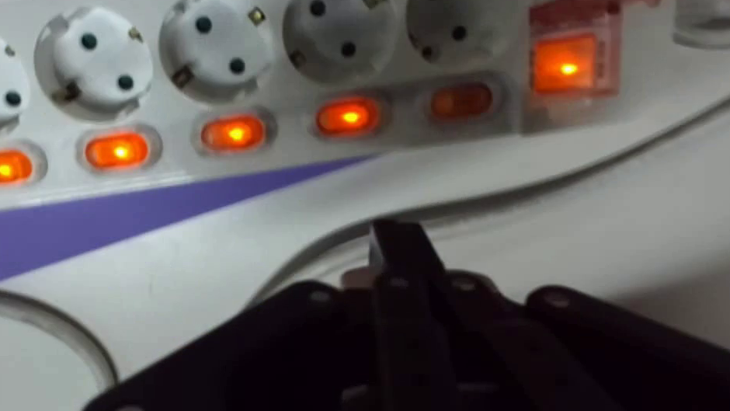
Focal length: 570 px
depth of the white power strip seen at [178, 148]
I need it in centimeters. The white power strip seen at [178, 148] lies at roughly 20.6 centimeters from the camera.
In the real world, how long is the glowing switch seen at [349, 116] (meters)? From one end to the other, the glowing switch seen at [349, 116] is roughly 0.024 meters.
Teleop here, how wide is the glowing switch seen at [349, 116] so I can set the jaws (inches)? A gripper closing on the glowing switch seen at [349, 116] needs an opening of about 0.6 inches.
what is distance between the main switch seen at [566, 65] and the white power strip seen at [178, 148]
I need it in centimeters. Between the main switch seen at [566, 65] and the white power strip seen at [178, 148], the distance is 14.3 centimeters.
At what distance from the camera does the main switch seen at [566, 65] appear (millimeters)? The depth of the main switch seen at [566, 65] is 205 millimeters.
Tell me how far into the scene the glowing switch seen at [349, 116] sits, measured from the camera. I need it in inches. The estimated depth of the glowing switch seen at [349, 116] from the camera is 8.1 inches.
